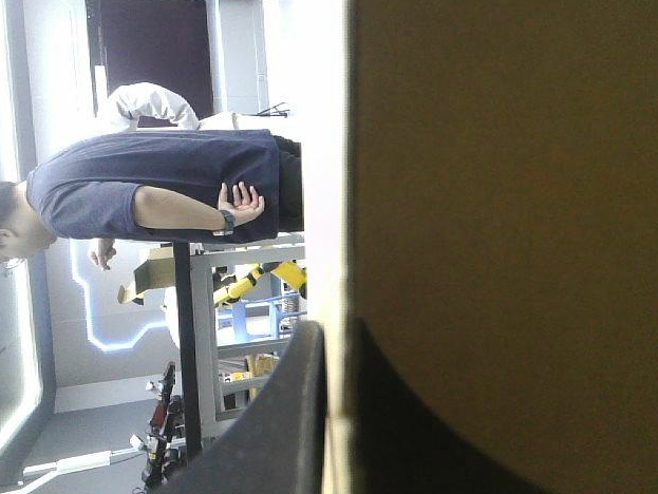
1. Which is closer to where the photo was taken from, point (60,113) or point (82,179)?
Point (82,179).
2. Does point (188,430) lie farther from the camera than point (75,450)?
No.
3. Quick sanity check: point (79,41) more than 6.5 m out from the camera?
No.
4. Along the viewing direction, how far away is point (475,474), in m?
0.06 m.
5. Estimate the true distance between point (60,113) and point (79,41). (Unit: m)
0.67 m.
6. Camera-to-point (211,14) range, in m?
4.28 m.
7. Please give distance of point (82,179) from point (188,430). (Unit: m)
0.88 m.
